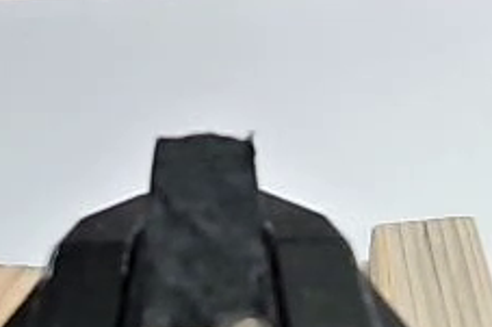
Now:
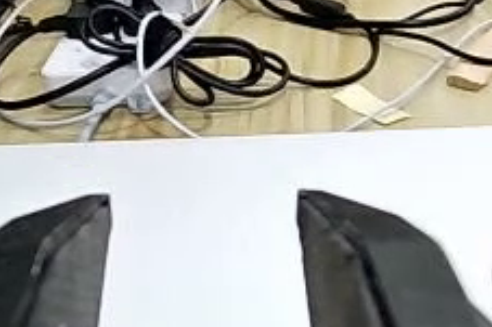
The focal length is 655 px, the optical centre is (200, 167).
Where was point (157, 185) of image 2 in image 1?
[220, 17]
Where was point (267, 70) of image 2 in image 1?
out of view
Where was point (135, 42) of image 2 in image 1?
out of view
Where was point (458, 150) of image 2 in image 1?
out of view
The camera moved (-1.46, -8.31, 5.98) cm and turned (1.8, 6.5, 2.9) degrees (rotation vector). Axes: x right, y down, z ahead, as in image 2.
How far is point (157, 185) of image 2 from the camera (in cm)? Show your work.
In image 1: (220, 17)
Lens distortion: small
Corrected for the turn = (220, 17) rotated by (-1.8, -6.5, -2.9) degrees = (139, 39)
Parallax in y = 39 - 185 = -146 px
Pixels from centre = 39 - 167 = -128 px
Depth = (focal length × move down - pixels from centre × move ahead) / parallax = (655 × (-8.31) - (-128) × 5.98) / (-146) = (-5443.05 - (-765.44)) / (-146) = -4677.61 / (-146) = 32.0 cm
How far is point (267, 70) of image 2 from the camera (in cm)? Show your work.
In image 1: out of view, so can't triangulate
Depth by eye ≈ 40.4 cm
